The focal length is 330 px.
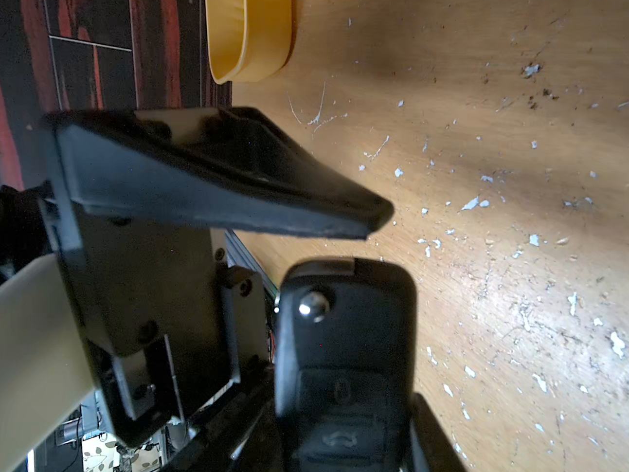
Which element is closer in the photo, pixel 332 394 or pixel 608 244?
pixel 332 394

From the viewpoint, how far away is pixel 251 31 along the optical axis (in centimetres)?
36.9

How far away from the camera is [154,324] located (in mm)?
123

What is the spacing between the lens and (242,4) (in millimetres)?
487

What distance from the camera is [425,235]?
0.842ft

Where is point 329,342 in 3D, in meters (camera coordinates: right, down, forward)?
(0.004, 0.022, 0.073)

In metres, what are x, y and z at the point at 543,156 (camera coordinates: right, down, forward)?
(0.130, -0.042, 0.177)

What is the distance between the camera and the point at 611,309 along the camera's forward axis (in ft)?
0.52

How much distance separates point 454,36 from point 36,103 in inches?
25.47

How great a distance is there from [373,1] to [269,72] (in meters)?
0.19

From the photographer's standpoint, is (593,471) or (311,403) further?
(593,471)

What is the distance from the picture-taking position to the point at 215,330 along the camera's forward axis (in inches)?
5.76

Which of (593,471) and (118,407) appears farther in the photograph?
(593,471)

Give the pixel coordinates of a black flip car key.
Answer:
(345,333)

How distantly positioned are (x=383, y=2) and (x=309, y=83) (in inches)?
5.16

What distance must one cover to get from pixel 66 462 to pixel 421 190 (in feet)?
3.46

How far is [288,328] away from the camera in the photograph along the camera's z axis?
74 mm

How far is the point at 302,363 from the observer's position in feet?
0.24
